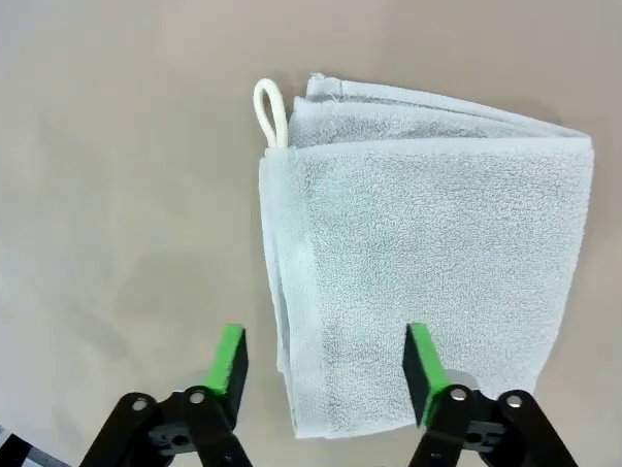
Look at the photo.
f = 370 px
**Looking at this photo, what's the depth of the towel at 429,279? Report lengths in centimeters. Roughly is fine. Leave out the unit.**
20

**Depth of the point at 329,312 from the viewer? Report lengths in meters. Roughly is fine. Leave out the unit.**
0.22

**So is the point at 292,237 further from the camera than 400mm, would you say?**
no

